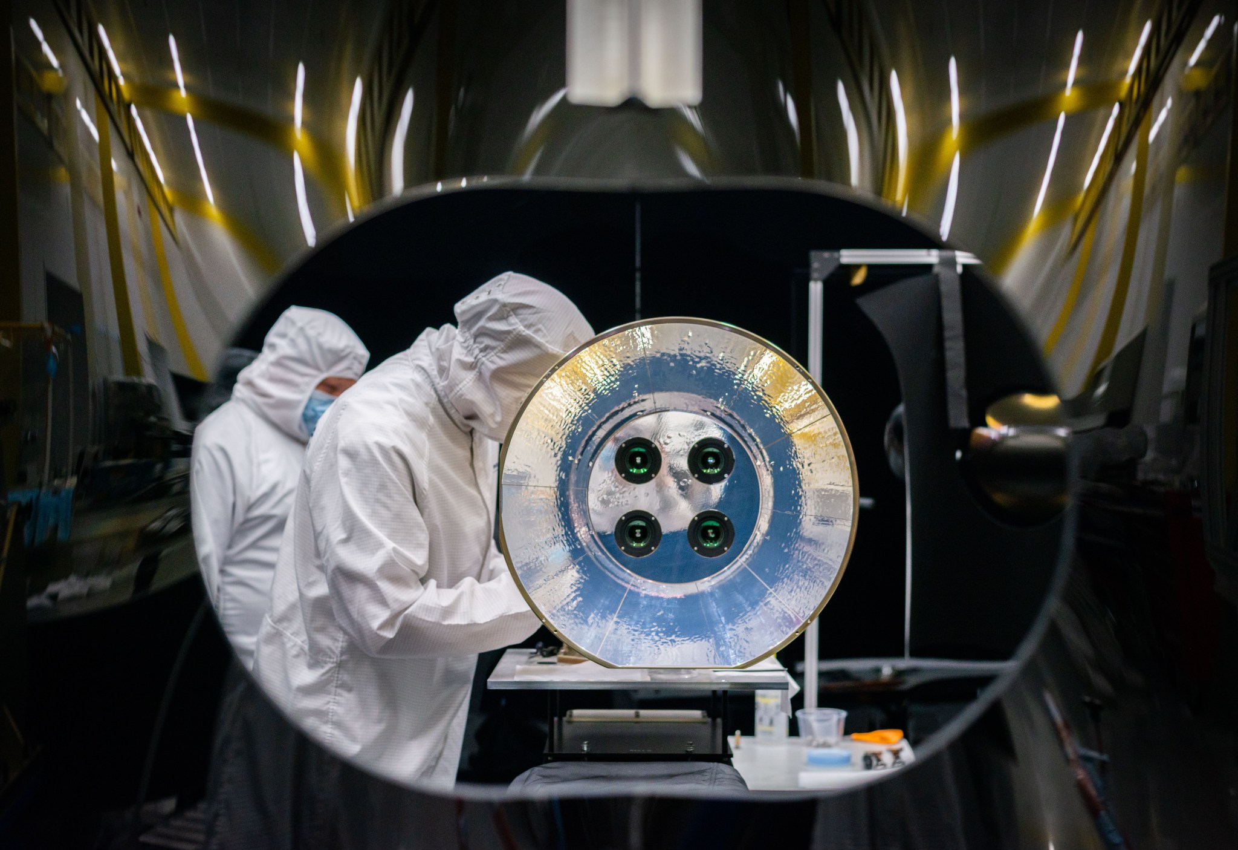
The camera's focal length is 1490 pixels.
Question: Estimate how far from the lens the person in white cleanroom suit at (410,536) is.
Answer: About 285 cm

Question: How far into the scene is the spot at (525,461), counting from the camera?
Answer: About 194 cm

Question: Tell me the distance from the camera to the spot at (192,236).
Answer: About 179 cm

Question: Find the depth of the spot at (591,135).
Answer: About 185 cm

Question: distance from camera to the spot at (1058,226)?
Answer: About 178 cm

